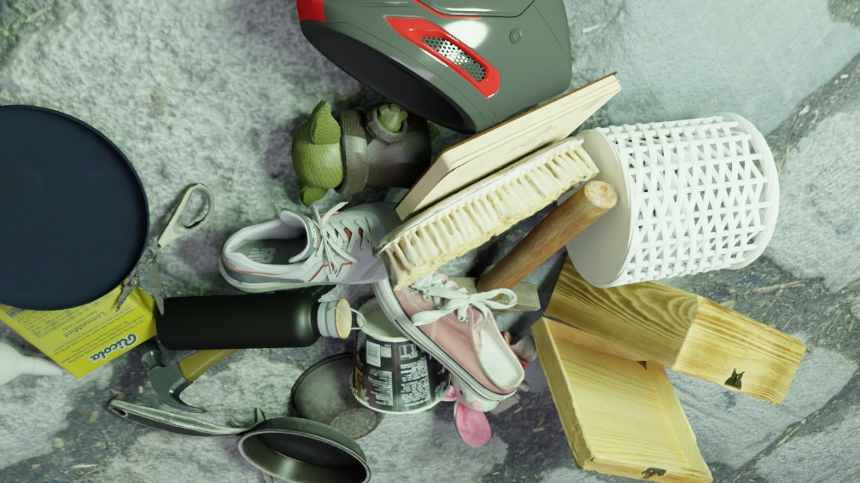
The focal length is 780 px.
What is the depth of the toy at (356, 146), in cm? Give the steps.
Opposite edges: (291, 153), (431, 153)
Actual size parallel to the image plane ~ 14.5 cm
Apparent size = 431 - 291 = 140 px
Distance from the camera = focal length * actual size / apparent size = 780 * 14.5 / 140 = 80.8 cm
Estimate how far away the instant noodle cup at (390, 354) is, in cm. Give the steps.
Opposite edges: (375, 298), (375, 411)
Actual size parallel to the image plane ~ 14.5 cm
Apparent size = 411 - 298 = 113 px
Distance from the camera = focal length * actual size / apparent size = 780 * 14.5 / 113 = 100.1 cm
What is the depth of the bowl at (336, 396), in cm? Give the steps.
Opposite edges: (320, 360), (359, 439)
Actual size parallel to the image plane ~ 12.3 cm
Apparent size = sqrt((359 - 320)**2 + (439 - 360)**2) = 88 px
Distance from the camera = focal length * actual size / apparent size = 780 * 12.3 / 88 = 109.0 cm
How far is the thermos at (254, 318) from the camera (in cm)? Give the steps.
Opposite edges: (156, 327), (352, 314)
Actual size parallel to the image plane ~ 21.6 cm
Apparent size = sqrt((352 - 156)**2 + (327 - 314)**2) = 196 px
Distance from the camera = focal length * actual size / apparent size = 780 * 21.6 / 196 = 86.0 cm
